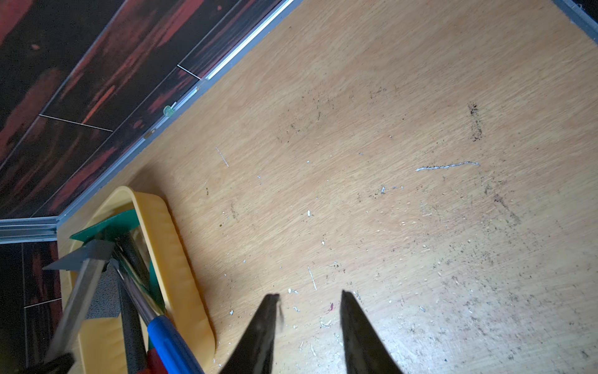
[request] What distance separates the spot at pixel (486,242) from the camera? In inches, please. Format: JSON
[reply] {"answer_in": 9.2}
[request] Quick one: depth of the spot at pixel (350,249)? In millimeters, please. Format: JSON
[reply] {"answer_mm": 286}
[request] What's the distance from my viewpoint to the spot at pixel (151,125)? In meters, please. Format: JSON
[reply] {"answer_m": 0.510}
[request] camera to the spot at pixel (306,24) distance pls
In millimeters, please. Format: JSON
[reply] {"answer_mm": 355}
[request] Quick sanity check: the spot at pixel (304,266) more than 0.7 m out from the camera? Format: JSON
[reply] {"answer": false}
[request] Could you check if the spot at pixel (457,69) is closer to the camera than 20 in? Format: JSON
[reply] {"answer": true}
